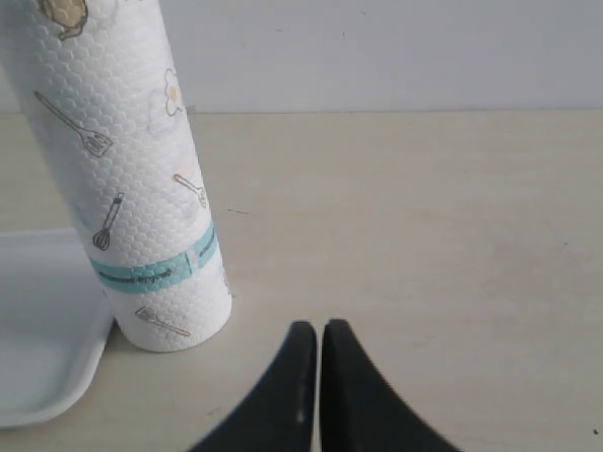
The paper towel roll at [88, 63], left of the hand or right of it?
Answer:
I'm going with left.
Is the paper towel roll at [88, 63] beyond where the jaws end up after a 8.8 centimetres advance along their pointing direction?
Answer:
Yes
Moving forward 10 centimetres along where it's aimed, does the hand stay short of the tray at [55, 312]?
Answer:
Yes
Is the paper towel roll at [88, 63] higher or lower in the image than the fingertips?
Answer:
In the image, the paper towel roll at [88, 63] appears higher than the fingertips.
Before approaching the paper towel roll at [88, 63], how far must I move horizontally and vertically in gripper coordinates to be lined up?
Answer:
The gripper should go 10.5 centimetres left and 5.9 centimetres up.
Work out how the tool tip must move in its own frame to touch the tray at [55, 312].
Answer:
The fingertips will meet the tray at [55, 312] after a gripper-frame move of 19.8 centimetres left, 12.3 centimetres down and 23.2 centimetres forward.
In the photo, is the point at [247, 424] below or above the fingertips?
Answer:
In the photo, the point at [247, 424] is below the fingertips.
